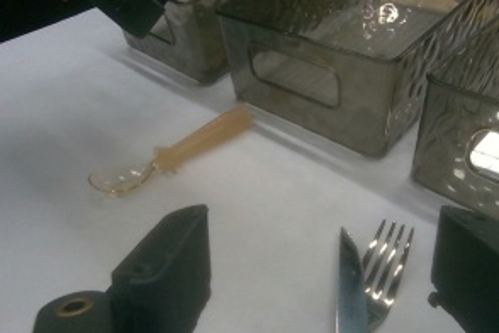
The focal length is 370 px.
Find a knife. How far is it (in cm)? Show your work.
Position in the image: (352, 315)
Opposite edges: (336, 317), (367, 317)
Size in the image = 367 - 336 = 31 px
Real size ≈ 1.5 cm
Depth = focal length * real size / size in the image = 370 * 1.5 / 31 = 17.9 cm
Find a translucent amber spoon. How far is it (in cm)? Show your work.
Position in the image: (114, 182)
Opposite edges: (97, 189), (251, 117)
Size in the image = sqrt((251 - 97)^2 + (189 - 117)^2) = 170 px
Real size ≈ 12.7 cm
Depth = focal length * real size / size in the image = 370 * 12.7 / 170 = 27.6 cm
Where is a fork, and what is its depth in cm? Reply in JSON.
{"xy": [382, 260], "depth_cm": 21.0}
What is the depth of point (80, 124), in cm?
32.5
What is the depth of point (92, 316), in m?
0.061
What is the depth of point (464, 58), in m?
0.221
